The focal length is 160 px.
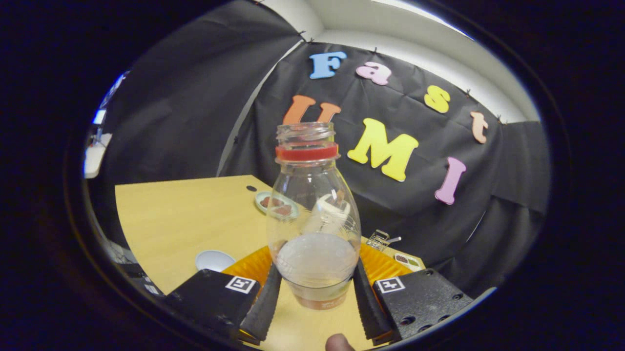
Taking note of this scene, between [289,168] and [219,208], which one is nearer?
[289,168]

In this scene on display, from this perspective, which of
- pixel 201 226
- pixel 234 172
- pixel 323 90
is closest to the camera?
pixel 201 226

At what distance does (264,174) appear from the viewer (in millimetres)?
957

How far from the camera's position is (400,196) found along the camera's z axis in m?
0.759

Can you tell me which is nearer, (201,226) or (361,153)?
(201,226)

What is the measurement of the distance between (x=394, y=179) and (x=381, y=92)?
0.623 metres

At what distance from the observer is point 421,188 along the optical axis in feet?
2.392

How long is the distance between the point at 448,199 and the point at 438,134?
17.43 inches

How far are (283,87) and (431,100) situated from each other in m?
1.022

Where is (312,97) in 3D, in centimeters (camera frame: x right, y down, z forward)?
(-2.9, -62.4, 90.3)

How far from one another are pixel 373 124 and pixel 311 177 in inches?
34.39

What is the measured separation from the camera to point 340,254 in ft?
0.274

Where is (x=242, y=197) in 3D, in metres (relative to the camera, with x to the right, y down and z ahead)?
(-0.338, 0.083, 0.673)

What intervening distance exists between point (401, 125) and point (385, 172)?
1.095 feet

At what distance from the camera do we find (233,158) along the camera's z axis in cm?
101.7

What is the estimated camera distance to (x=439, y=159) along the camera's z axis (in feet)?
2.319

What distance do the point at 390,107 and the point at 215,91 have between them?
3.567ft

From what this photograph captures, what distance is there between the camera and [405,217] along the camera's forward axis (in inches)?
29.78

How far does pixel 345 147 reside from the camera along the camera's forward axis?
842mm

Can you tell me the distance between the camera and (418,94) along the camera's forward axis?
2.381ft

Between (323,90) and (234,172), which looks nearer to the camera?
(323,90)

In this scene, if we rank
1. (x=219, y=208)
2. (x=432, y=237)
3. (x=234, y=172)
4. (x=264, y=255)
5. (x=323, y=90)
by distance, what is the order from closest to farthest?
(x=264, y=255) → (x=219, y=208) → (x=432, y=237) → (x=323, y=90) → (x=234, y=172)

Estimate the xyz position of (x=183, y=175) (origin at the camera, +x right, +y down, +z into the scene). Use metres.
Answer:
(-0.886, -0.050, 0.786)
